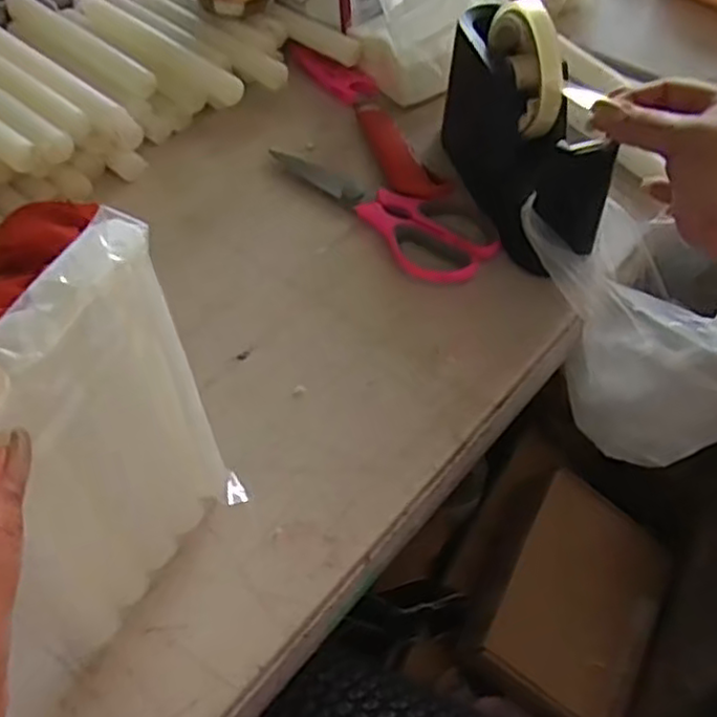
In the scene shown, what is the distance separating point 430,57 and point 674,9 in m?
0.315

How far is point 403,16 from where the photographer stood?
596mm

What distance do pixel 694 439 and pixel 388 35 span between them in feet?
1.364

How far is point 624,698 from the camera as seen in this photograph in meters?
0.845

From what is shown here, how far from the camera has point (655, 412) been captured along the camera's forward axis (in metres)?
0.529

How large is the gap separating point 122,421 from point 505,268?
0.324 meters

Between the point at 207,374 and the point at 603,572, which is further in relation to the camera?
the point at 603,572

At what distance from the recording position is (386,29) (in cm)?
60.9

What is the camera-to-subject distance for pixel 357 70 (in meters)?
0.655

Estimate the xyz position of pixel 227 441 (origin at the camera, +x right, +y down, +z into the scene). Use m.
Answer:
(-0.078, 0.050, 0.425)

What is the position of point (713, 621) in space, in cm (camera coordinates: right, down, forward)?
(46.1, 34.1, 92.4)

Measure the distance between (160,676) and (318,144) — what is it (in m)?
0.428

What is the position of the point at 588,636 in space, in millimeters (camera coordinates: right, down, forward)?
(280, 339, 865)

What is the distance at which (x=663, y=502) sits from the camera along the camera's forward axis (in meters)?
0.931

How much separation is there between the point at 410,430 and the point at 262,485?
96mm

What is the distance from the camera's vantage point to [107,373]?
9.80 inches

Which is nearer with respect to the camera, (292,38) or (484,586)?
(292,38)

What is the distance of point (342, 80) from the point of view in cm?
65.6

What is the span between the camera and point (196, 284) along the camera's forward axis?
500 mm

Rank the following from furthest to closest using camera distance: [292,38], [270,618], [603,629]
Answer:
[603,629], [292,38], [270,618]

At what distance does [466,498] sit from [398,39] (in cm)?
59.2

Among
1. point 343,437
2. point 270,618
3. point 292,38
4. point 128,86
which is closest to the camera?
point 270,618
